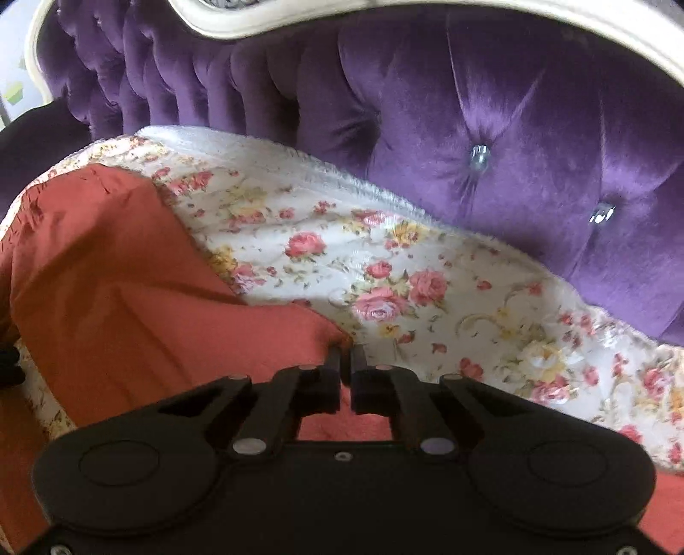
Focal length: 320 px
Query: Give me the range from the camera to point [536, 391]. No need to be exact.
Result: 153 millimeters
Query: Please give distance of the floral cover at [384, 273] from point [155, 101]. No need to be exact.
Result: 553 millimeters
